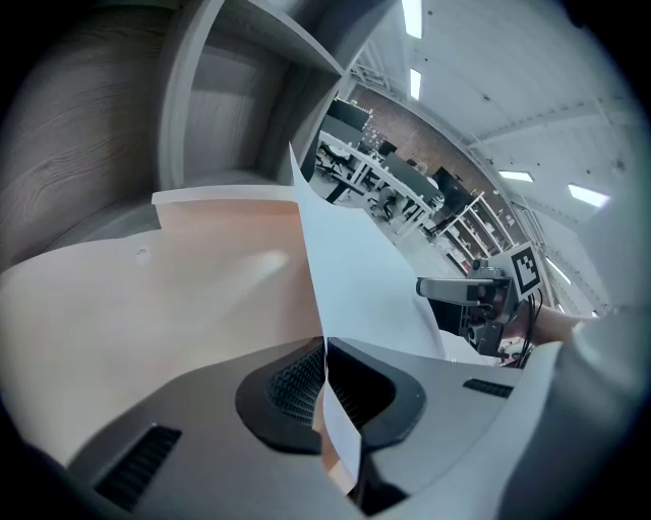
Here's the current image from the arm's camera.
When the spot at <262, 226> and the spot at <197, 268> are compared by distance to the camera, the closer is the spot at <197, 268>.
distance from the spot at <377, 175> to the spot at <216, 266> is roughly 221 centimetres
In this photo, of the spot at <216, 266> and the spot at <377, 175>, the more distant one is the spot at <377, 175>.
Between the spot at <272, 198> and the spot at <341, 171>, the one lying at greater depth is the spot at <341, 171>.
